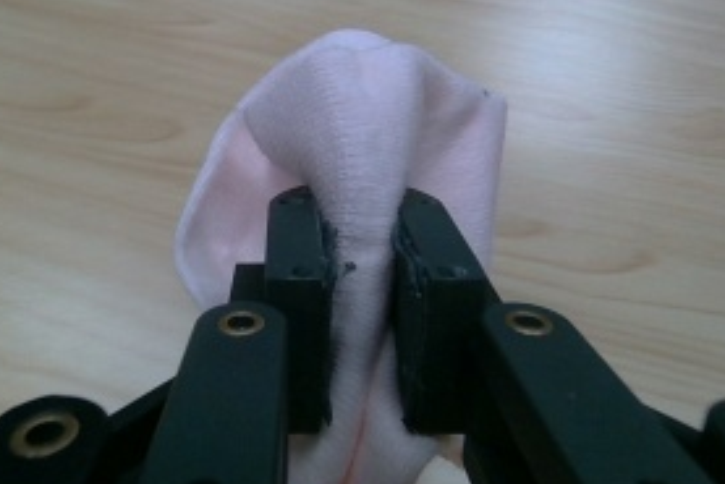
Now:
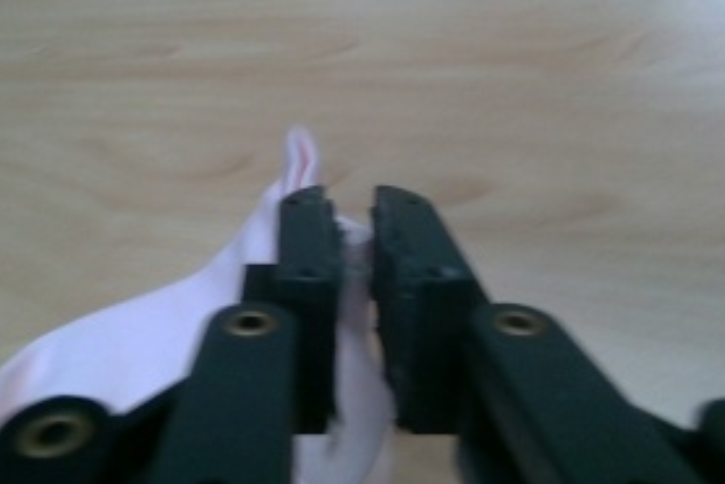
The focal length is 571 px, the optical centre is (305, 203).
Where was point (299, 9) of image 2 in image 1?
out of view
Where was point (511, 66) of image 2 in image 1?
hidden
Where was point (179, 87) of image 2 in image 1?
[20, 20]
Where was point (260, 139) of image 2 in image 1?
[101, 86]
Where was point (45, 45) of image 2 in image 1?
out of view
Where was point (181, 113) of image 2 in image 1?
[19, 45]
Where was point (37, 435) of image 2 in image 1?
on the gripper
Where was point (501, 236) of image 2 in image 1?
hidden
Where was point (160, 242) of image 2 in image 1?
out of view
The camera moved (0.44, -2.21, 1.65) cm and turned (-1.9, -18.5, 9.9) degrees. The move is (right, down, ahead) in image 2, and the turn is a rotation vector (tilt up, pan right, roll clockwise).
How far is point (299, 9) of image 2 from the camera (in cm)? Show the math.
Match in image 1: out of view, so can't triangulate
Depth ≈ 27.1 cm
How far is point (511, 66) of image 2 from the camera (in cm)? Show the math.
Match in image 1: hidden, so can't triangulate
Depth ≈ 20.3 cm
